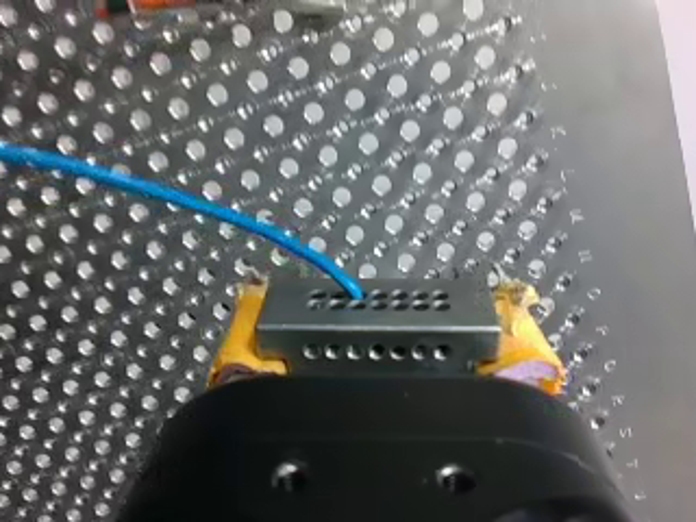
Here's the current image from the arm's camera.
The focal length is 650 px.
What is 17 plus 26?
43
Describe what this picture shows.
A gripper with worn yellow pads on its fingers is at a metal block with rows of holes, with a cable running into the block, above a perforated metal surface.
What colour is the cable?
Blue
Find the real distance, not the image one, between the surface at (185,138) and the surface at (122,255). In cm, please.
7.7
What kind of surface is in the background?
A metal surface full of holes
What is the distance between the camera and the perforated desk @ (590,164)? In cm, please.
31.9
